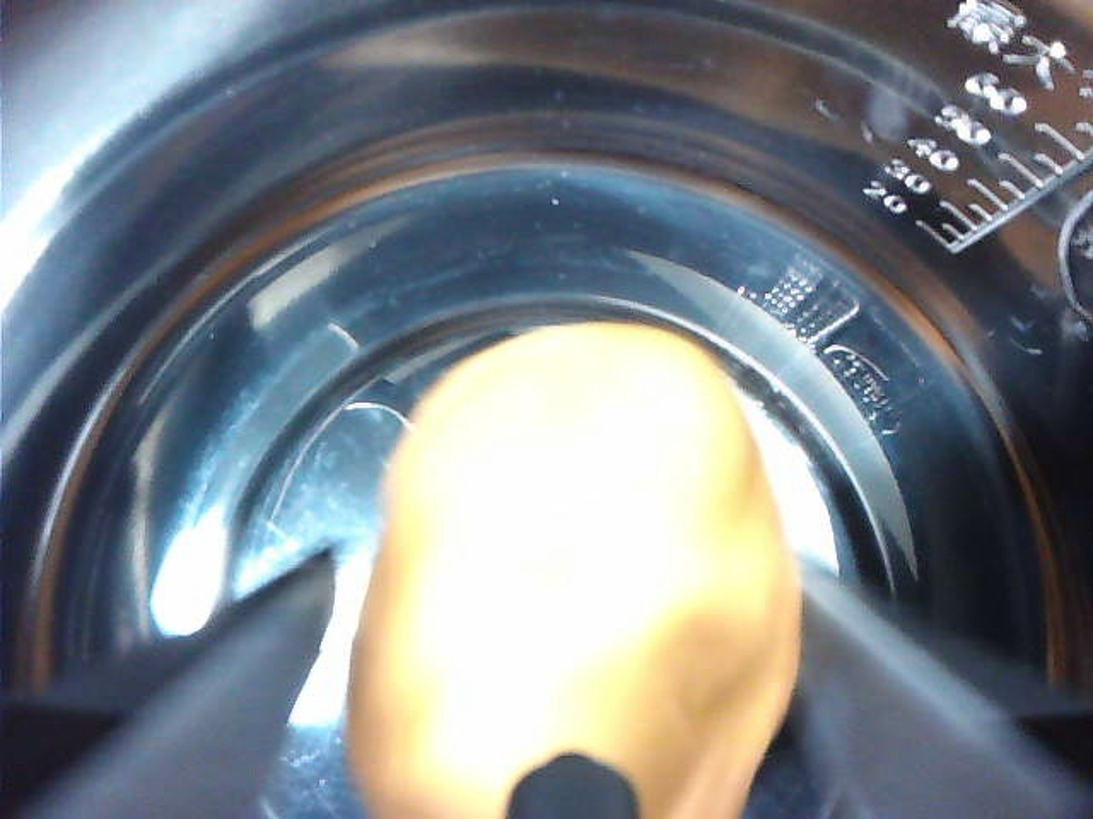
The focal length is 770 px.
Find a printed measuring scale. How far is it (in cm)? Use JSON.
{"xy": [999, 120], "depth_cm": 10.1}
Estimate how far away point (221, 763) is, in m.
0.10
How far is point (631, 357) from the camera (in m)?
0.11
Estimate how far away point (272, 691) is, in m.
0.12
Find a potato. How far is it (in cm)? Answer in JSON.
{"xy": [572, 589], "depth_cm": 9.3}
